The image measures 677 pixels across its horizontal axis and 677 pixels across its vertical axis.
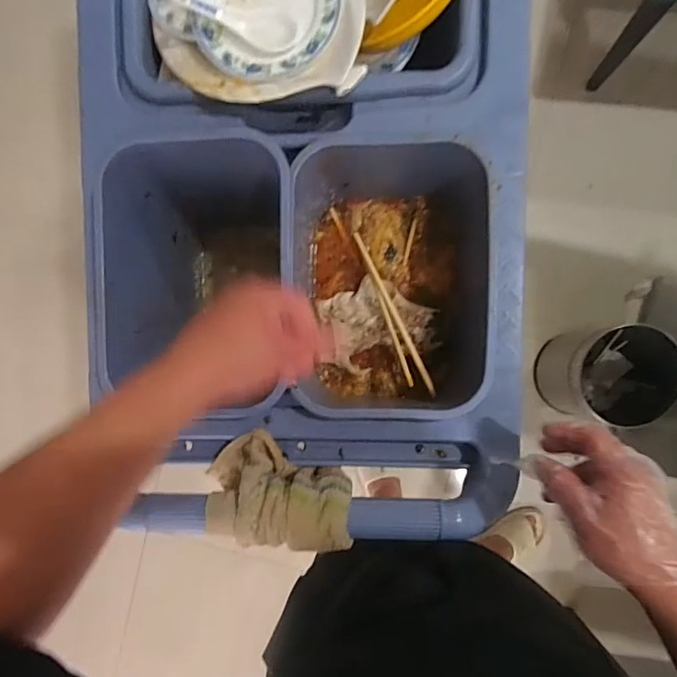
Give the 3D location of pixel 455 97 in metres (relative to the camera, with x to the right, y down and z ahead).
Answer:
(0.120, -0.245, 0.548)

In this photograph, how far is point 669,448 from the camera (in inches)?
47.12

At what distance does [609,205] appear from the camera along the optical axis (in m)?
1.508

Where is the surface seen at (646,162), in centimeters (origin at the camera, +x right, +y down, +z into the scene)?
(82.9, -46.4, 142.6)

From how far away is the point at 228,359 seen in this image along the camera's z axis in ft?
1.107

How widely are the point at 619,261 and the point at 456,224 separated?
1176 mm

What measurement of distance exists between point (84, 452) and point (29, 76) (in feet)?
6.202

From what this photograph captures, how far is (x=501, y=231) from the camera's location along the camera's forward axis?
518mm

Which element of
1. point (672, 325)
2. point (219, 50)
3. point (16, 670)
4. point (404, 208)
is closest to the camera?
point (16, 670)

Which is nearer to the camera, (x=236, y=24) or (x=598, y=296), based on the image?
(x=236, y=24)

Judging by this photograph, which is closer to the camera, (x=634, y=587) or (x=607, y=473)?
(x=634, y=587)

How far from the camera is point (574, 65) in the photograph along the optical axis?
54.57 inches

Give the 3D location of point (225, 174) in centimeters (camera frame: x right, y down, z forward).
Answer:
(-15.0, -21.0, 67.2)

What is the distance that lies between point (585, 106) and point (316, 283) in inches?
46.34

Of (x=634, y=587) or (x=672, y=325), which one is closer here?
(x=634, y=587)

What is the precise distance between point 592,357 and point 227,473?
3.515 feet

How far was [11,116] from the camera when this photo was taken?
5.584 ft

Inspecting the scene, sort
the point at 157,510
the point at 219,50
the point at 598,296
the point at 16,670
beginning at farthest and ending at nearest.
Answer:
the point at 598,296, the point at 219,50, the point at 157,510, the point at 16,670

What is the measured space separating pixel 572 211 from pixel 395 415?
1.312 m

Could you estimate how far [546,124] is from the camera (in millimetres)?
1515

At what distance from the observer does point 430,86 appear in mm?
549

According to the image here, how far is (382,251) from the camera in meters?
0.643

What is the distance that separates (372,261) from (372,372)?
142mm
